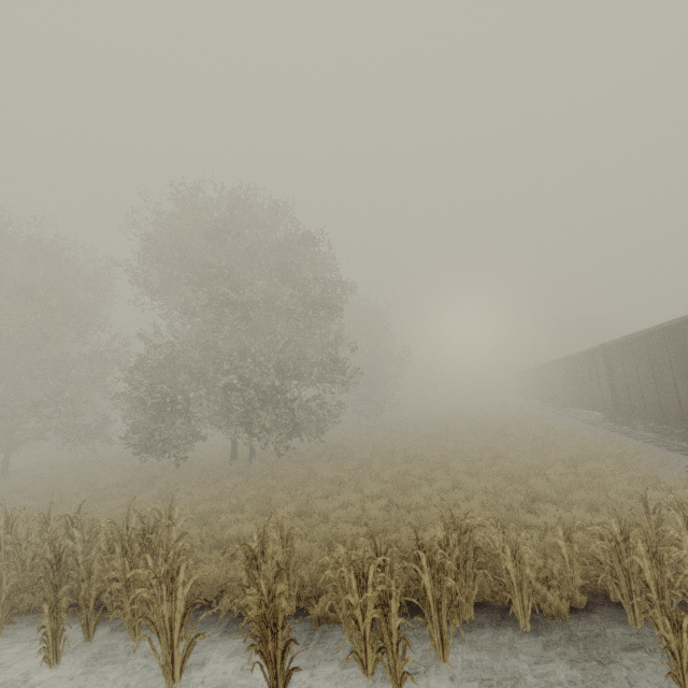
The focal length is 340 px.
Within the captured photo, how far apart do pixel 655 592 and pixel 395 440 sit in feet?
73.0

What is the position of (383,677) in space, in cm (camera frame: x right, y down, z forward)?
(56, 479, 494)

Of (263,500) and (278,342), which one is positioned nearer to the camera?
(263,500)

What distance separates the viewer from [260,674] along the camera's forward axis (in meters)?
5.21

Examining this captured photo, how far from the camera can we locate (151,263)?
20.5 m

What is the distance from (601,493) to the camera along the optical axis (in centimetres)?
1012

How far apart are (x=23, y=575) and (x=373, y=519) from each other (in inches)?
323

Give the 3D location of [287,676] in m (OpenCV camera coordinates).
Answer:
(-0.77, 4.54, 4.70)

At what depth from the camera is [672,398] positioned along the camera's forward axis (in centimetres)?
1226

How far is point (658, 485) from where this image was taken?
10.3m

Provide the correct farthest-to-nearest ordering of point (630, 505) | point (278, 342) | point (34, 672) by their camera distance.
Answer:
point (278, 342) > point (630, 505) > point (34, 672)

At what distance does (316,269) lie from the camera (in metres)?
25.6

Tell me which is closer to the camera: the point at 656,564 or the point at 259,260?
the point at 656,564

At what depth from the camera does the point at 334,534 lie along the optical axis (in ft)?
27.7

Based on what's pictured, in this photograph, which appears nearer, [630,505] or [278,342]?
[630,505]

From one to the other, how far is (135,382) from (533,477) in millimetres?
24081

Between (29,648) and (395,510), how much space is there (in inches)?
317

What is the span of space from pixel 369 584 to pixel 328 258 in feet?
68.7

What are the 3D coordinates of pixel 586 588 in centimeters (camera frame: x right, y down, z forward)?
(450, 454, 638)

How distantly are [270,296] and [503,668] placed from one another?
19.2m

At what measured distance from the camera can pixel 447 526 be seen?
5871 millimetres

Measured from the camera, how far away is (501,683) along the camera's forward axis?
15.3ft

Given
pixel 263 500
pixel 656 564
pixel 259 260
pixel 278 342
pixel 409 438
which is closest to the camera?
pixel 656 564
